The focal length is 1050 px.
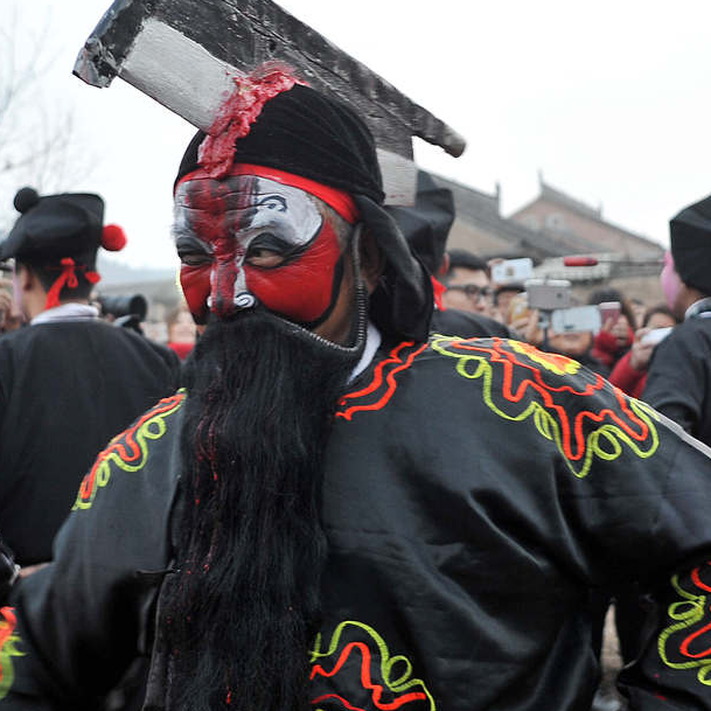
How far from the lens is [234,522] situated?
156 centimetres

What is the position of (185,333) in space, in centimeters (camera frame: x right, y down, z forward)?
(-117, -15, 726)

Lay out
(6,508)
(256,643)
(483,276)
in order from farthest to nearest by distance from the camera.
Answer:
(483,276) → (6,508) → (256,643)

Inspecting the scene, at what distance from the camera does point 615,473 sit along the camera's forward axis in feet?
5.19

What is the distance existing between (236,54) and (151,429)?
2.08 feet

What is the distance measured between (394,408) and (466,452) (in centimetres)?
14

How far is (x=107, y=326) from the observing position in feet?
12.0

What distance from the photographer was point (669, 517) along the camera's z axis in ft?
5.15

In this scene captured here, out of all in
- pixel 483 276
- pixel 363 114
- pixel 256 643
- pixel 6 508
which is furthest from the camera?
pixel 483 276

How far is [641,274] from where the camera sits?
17823 millimetres

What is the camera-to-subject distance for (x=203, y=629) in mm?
1528

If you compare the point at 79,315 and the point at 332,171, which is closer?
the point at 332,171

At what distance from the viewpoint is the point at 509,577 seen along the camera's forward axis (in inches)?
61.0

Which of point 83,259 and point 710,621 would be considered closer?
point 710,621

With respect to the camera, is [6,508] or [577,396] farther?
[6,508]

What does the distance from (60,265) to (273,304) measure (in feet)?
7.32

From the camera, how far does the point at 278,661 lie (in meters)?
1.47

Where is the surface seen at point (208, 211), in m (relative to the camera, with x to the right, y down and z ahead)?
(-0.23, -0.23, 1.67)

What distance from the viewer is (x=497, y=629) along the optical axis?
5.04 feet

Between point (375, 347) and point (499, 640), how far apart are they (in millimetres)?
521

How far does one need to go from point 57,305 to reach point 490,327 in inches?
65.5

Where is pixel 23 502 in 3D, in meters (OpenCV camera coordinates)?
(-1.09, 0.49, 3.51)

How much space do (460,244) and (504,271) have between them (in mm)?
21407
